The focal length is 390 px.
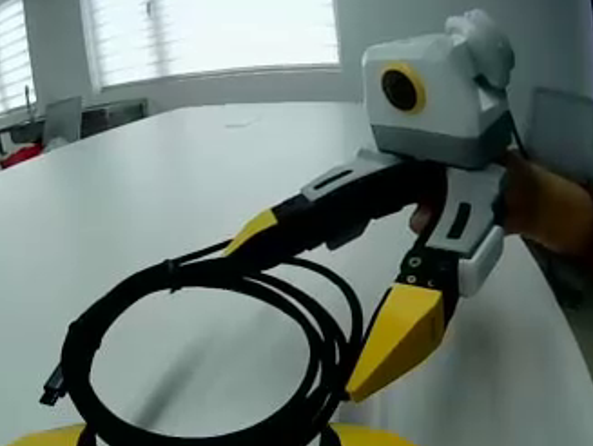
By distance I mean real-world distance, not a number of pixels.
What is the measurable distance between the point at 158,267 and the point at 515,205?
0.210 m

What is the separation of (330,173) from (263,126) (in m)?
0.870

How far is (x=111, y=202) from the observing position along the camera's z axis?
20.21 inches

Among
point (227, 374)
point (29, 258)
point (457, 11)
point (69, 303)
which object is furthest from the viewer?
point (457, 11)

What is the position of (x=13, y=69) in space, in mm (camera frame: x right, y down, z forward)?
(-2440, -1475, 2575)

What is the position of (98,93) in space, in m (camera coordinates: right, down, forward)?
(-1.395, -0.986, 2.437)

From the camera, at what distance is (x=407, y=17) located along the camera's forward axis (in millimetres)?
1778

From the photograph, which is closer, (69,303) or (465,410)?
(465,410)

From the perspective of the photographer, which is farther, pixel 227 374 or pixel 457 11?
pixel 457 11

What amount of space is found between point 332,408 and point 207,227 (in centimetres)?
31.5

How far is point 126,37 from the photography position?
2.235 m

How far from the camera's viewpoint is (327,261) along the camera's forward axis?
0.341 metres

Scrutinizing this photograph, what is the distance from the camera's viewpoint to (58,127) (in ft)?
6.363

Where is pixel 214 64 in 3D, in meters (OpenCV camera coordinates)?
(-0.464, -0.986, 2.196)

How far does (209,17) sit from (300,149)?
1796 millimetres

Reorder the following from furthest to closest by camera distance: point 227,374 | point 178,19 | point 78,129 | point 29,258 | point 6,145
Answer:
point 6,145
point 178,19
point 78,129
point 29,258
point 227,374

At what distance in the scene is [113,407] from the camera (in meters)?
0.181

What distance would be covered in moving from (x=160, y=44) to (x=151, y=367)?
2.486 metres

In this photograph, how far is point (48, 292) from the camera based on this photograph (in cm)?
28.9

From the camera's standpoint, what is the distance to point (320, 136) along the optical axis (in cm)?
88.1

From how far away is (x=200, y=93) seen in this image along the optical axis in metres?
2.267

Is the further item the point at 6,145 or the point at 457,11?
the point at 6,145

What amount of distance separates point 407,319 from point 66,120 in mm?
2331
